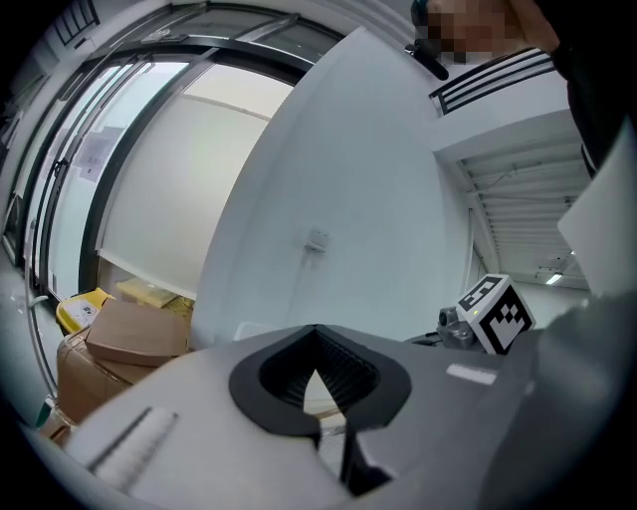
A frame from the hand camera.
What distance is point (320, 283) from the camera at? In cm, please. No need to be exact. Roughly 62 centimeters from the viewpoint.
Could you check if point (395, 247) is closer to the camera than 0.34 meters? No.
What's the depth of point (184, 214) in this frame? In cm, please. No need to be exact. Estimated at 67 centimeters.
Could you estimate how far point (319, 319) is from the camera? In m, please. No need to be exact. I'd estimate 0.62 meters.
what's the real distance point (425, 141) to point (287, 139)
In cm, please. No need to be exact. Around 128 centimeters.
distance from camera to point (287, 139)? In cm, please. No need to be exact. That's 54 centimeters.
